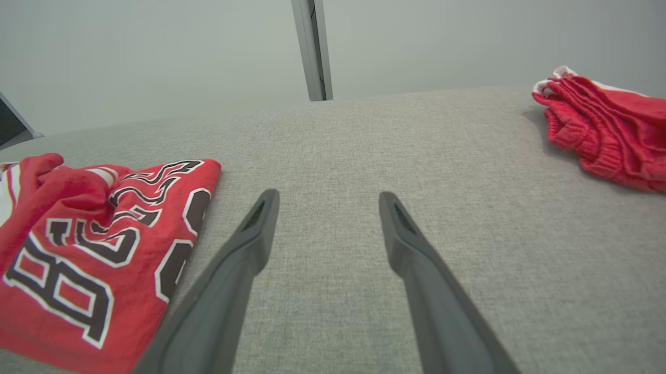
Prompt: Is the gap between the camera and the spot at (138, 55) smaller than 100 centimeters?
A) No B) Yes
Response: B) Yes

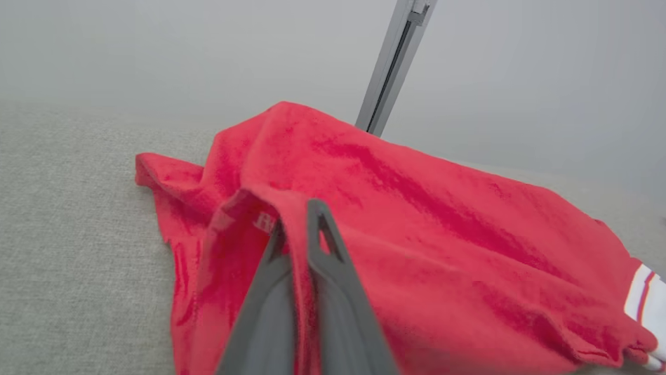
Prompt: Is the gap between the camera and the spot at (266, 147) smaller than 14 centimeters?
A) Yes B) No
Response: B) No

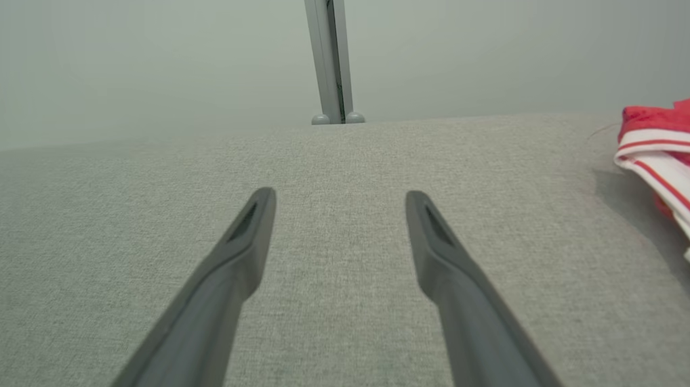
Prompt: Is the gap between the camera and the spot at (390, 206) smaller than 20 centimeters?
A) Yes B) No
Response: B) No

